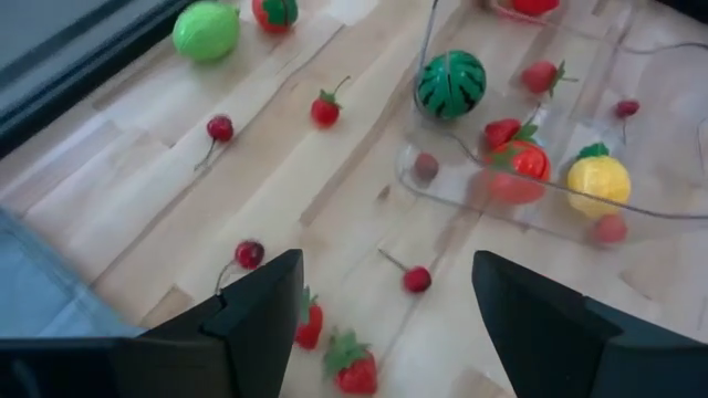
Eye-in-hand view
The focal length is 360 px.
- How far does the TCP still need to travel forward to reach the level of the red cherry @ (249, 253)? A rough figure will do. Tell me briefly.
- 146 millimetres along the approach axis.
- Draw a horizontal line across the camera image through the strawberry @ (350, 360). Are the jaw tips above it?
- Yes.
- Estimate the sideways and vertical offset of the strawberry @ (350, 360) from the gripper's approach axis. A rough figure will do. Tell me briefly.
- Move 15 millimetres left and 133 millimetres down.
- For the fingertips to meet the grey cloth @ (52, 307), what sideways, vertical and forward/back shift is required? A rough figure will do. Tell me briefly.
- 222 millimetres left, 98 millimetres down and 109 millimetres forward, gripper frame.
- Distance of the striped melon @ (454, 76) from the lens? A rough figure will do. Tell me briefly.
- Depth: 311 millimetres.
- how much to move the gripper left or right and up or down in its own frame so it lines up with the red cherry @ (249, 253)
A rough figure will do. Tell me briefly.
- The gripper should go 93 millimetres left and 75 millimetres down.
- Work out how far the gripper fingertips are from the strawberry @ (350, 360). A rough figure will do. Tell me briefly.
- roughly 166 millimetres
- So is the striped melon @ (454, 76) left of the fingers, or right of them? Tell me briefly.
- For the striped melon @ (454, 76), it's right.
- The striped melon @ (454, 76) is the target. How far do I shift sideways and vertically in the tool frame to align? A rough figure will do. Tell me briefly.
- You'd move 73 millimetres right and 52 millimetres up.
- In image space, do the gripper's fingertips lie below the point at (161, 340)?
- No.
